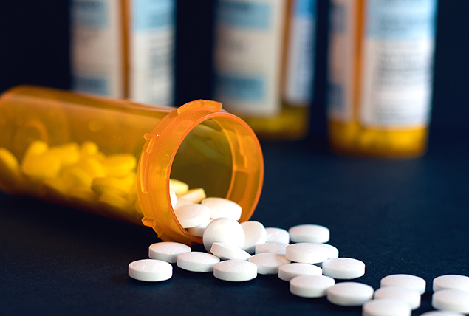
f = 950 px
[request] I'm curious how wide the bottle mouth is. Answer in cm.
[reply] Around 3.3cm
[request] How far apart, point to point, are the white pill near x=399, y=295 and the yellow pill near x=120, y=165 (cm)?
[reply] Around 7.6cm
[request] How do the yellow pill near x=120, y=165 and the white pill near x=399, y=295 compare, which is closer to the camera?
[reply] The white pill
